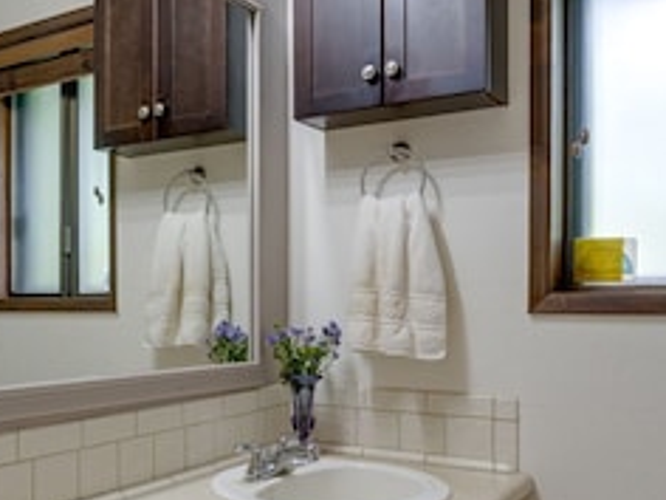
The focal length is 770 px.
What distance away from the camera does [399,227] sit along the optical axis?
1.95m

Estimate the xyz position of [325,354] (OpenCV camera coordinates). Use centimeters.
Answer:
(-3, 26, 194)

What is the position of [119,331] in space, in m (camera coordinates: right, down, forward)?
(-0.45, 0.17, 1.57)

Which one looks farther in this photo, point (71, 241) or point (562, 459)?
point (562, 459)

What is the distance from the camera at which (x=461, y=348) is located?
196 cm

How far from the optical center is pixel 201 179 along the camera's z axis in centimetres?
185

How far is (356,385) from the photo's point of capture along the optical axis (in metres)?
2.06

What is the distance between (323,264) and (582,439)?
29.7 inches

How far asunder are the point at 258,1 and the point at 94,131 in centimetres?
69

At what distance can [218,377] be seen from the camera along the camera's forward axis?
6.01 feet

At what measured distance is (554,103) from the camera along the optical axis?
1926mm

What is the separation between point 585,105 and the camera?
199cm

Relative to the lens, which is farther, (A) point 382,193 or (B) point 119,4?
(A) point 382,193

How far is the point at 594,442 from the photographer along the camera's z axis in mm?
1833

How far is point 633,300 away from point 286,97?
3.30ft

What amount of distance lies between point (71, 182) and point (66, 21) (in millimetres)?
315

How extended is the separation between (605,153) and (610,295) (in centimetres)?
35

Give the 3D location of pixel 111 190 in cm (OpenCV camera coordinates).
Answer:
(-48, -13, 160)

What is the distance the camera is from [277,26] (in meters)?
2.17

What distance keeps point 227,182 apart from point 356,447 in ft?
2.51
